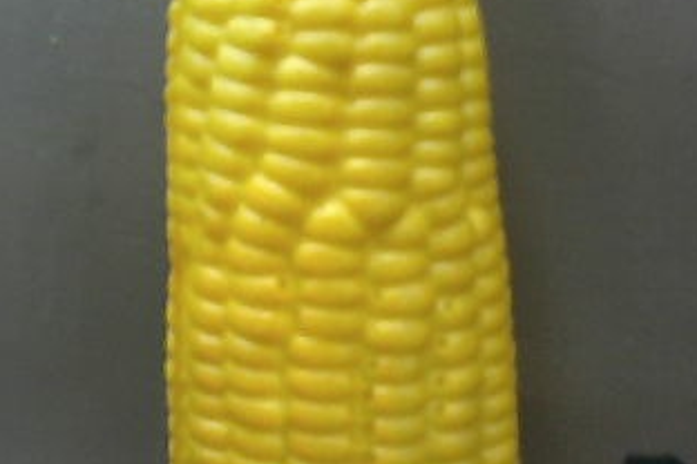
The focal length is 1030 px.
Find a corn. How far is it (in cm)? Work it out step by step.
Pixel: (340, 333)
Opposite edges: (167, 151), (491, 139)
Size in pixels = √((491 - 167)² + (151 - 139)²) = 324 px
Physical size ≈ 4.1 cm
Distance = focal length · physical size / size in pixels = 1030 · 4.1 / 324 = 13.0 cm
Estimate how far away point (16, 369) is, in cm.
18.7
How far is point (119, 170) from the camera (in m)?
0.173
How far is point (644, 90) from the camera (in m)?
0.146
